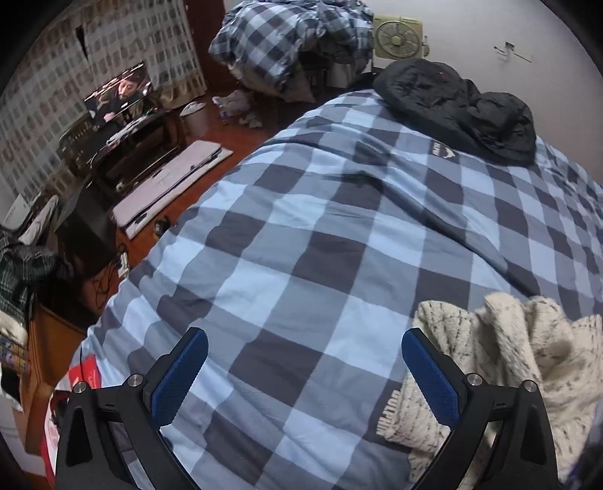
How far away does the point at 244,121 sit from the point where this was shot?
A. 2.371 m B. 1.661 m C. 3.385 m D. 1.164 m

B. 1.661 m

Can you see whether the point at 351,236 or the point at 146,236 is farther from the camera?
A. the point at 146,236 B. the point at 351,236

A. the point at 146,236

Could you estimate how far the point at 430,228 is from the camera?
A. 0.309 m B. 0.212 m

A. 0.309 m

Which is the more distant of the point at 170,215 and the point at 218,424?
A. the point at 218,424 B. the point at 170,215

B. the point at 170,215

